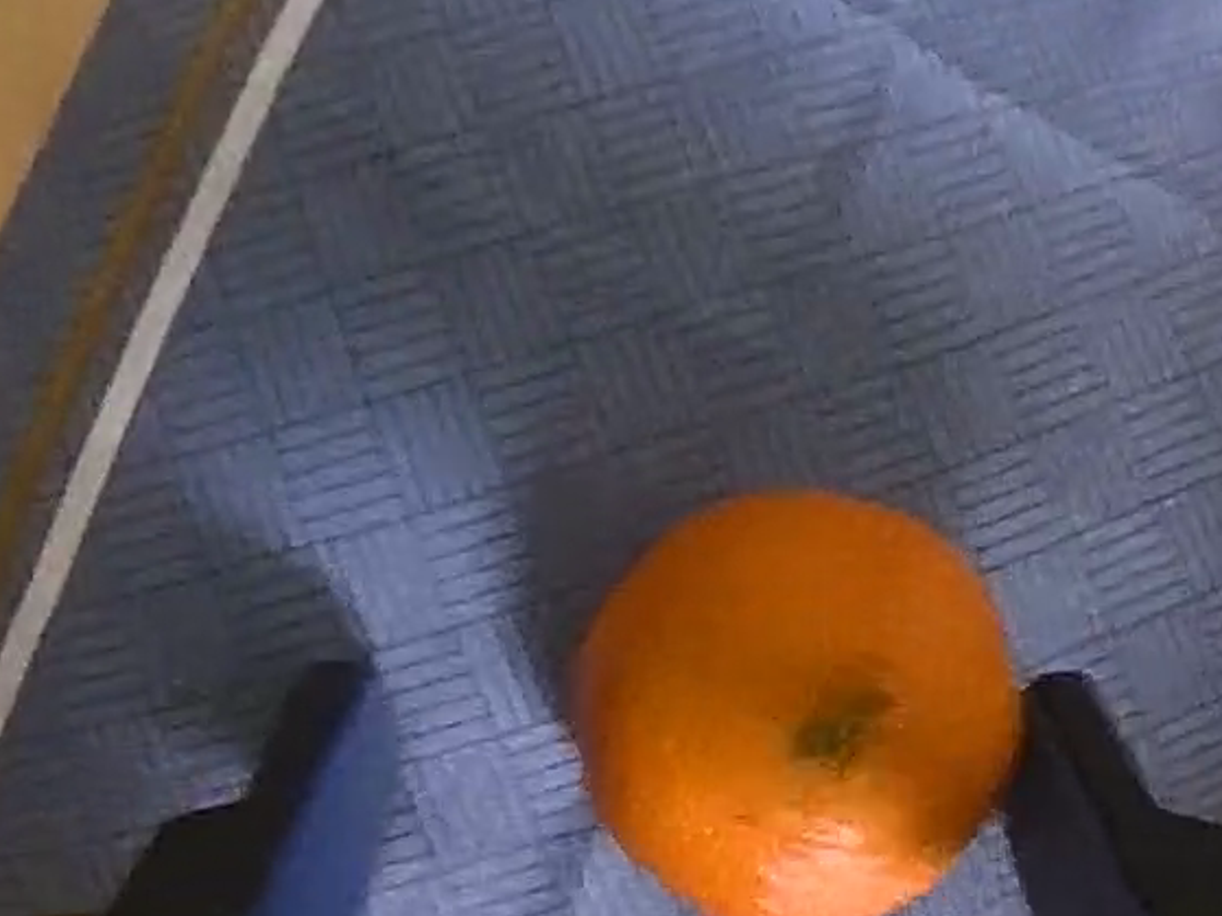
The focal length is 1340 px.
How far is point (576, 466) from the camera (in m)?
0.126
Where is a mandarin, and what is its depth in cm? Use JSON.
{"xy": [799, 713], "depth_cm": 9.8}
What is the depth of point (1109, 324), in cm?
13.6
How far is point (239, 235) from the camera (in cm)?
12.5
